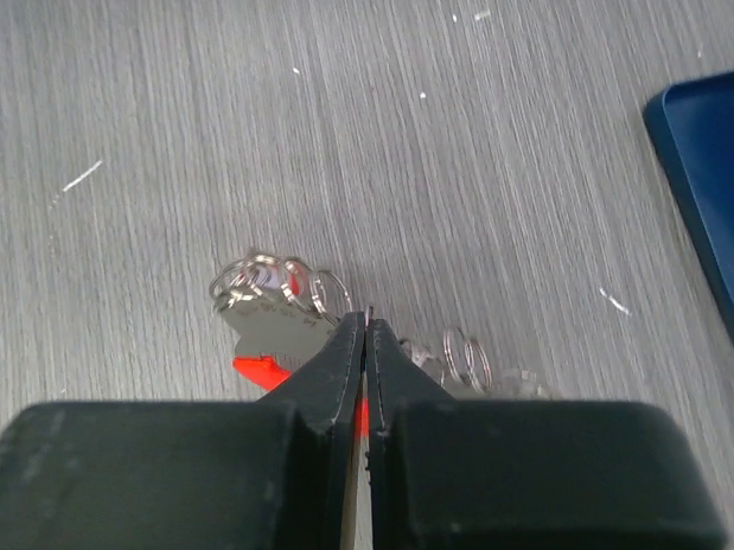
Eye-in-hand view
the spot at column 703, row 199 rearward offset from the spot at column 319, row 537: 7.9 inches
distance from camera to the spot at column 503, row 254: 10.0 inches
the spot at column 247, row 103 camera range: 9.8 inches
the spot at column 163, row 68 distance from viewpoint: 9.7 inches
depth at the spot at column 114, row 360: 8.8 inches
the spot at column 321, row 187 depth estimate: 9.7 inches
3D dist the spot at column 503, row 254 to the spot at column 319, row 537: 8.2 inches
